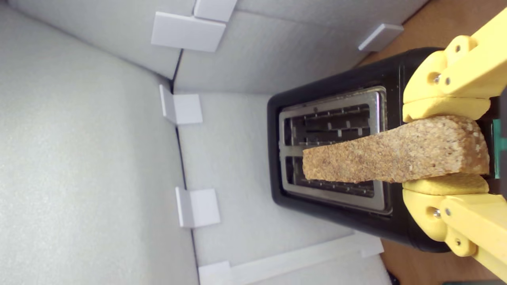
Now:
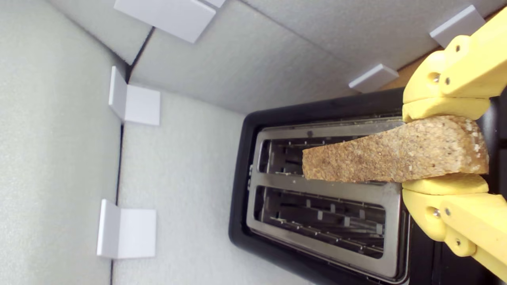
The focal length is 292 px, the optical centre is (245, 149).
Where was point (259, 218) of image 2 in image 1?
[292, 182]
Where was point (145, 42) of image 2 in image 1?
[178, 61]
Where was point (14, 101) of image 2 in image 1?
[104, 134]
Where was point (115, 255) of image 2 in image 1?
[193, 225]
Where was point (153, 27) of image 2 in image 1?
[181, 49]
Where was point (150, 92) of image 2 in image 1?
[191, 96]
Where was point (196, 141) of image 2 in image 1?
[234, 127]
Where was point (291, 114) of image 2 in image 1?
[302, 95]
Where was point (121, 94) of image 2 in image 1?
[170, 104]
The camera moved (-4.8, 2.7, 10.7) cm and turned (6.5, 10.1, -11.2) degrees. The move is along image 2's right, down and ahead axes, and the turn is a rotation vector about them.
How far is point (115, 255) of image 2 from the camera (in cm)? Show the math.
In image 1: (193, 225)
Lens distortion: small
With the camera's turn undone = (193, 225) rotated by (-6.5, -10.1, 11.2) degrees = (116, 249)
Shift in y = 249 − 255 = -6 px, too small to triangulate
Depth ≈ 42.1 cm
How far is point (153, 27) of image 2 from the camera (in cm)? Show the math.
In image 1: (181, 49)
Lens distortion: small
With the camera's turn undone = (181, 49) rotated by (-6.5, -10.1, 11.2) degrees = (146, 65)
Shift in y = 65 − 27 = 38 px
Pixels from centre = 65 − 149 = -84 px
Depth = (focal length × move down − pixels from centre × move ahead) / shift = (292 × 2.7 − (-84) × 10.7) / 38 = (788.4 − (-898.8)) / 38 = 1687.2 / 38 = 44.4 cm
